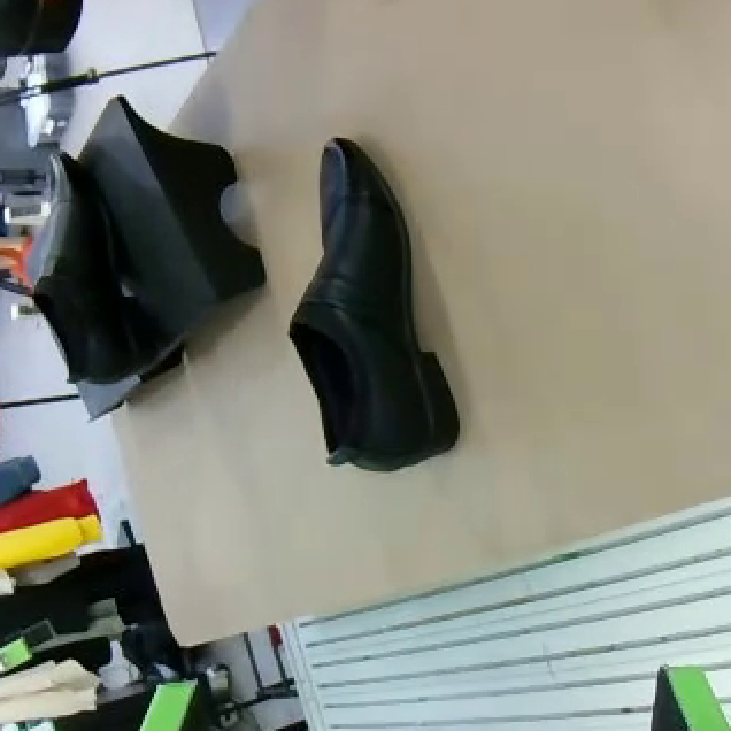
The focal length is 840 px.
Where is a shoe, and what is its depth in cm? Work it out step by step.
Position in the image: (389, 417)
Endpoints: (290, 326), (409, 292)
Size in the image = sqrt((409 - 290)^2 + (326 - 292)^2) = 124 px
Physical size: about 9.4 cm
Distance from the camera = focal length * physical size / size in the image = 840 * 9.4 / 124 = 63.7 cm
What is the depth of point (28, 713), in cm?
193.0
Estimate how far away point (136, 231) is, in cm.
82.2
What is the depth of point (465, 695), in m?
0.90
